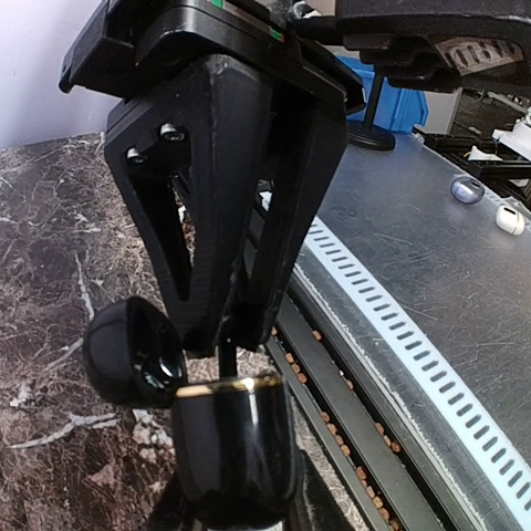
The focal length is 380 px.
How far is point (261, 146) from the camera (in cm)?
9.4
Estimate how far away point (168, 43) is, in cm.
7.9
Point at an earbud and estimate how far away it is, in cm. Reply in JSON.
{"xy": [133, 356], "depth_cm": 6.0}
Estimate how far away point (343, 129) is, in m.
0.116
